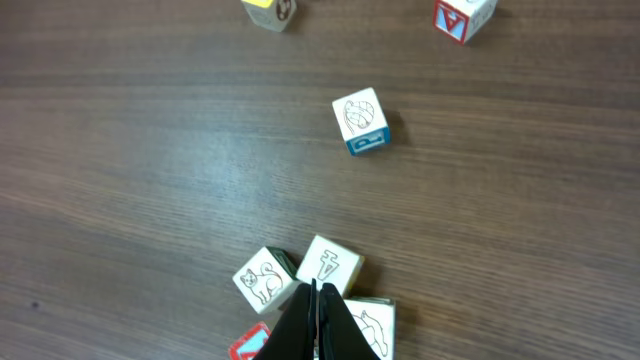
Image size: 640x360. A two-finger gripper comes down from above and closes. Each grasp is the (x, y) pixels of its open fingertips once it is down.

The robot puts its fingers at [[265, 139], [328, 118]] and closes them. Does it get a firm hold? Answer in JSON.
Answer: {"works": false, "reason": "misses"}

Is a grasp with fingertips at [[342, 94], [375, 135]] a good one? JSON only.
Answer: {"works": false, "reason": "finger_hits_object"}

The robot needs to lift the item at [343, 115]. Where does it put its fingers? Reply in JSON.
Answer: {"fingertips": [[329, 140], [397, 115]]}

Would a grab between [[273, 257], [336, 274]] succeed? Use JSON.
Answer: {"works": false, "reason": "too_narrow"}

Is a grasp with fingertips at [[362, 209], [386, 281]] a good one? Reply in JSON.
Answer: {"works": false, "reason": "slips"}

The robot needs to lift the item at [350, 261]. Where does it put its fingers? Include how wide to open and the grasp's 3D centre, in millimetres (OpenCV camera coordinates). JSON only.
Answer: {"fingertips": [[294, 234], [314, 299]], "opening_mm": 45, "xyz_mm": [-9, 59, 220]}

